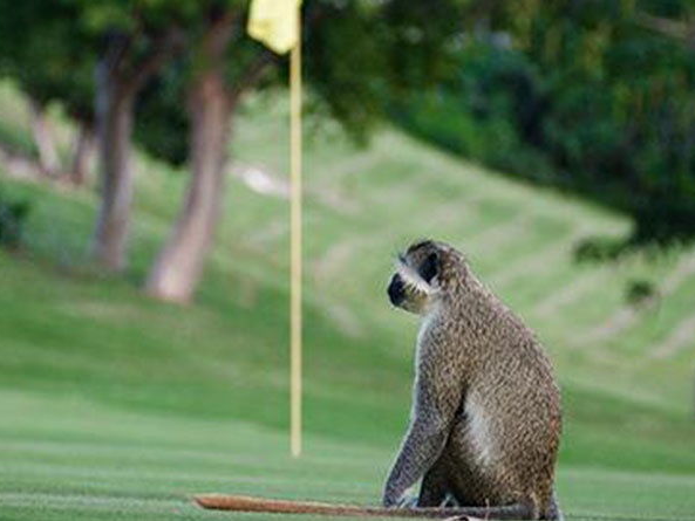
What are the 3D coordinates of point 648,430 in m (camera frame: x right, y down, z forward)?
(4.85, 2.74, 47.46)

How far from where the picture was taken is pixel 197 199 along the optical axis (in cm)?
5976

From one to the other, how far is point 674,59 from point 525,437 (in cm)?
3935

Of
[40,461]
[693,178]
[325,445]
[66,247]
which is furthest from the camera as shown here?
[66,247]

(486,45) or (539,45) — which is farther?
(486,45)

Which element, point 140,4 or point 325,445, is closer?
point 325,445

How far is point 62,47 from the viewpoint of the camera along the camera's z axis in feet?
198

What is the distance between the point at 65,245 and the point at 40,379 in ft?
89.0

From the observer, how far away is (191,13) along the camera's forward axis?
5564 cm

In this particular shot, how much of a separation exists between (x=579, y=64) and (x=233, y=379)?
27.9 ft

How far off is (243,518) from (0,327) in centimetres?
3968

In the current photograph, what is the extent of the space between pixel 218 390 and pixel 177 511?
3150cm

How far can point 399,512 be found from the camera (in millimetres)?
12202

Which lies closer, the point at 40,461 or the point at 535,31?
the point at 40,461

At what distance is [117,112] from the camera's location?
62287mm

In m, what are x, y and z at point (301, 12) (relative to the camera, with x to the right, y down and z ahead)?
(-0.91, -4.96, 58.71)

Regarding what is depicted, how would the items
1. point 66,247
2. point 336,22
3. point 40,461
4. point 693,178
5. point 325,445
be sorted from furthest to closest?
point 66,247, point 336,22, point 693,178, point 325,445, point 40,461

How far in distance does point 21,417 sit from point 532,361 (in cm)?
1958

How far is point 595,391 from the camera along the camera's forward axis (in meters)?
67.3

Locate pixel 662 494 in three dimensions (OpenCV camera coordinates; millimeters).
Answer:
(1981, 1473, 18514)

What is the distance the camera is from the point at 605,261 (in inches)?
2171

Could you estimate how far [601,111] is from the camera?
5445 centimetres

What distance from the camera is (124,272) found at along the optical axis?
64.6 meters
